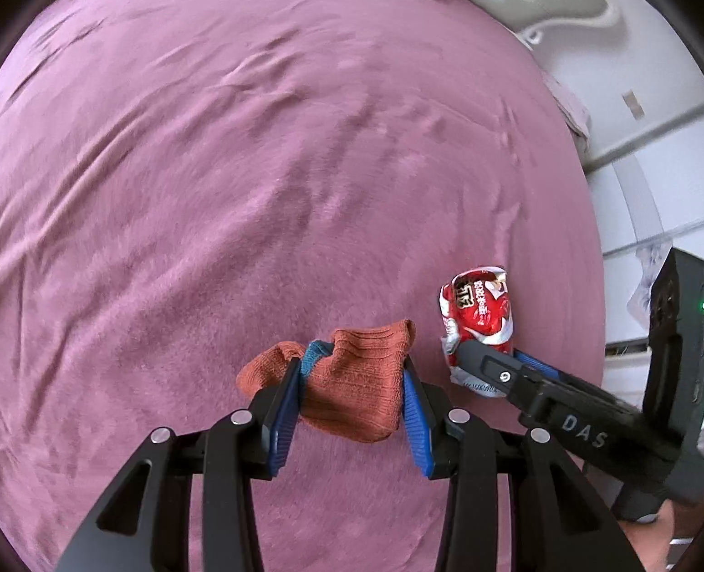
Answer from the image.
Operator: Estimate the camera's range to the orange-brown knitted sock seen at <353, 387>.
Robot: 4.1 inches
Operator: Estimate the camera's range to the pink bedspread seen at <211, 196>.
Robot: 6.0 inches
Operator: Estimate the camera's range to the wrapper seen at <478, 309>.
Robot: 6.7 inches
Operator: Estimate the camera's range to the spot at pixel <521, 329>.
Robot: 8.6 inches
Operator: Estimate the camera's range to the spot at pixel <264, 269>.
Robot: 6.1 inches
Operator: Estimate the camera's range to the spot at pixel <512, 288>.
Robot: 8.8 inches
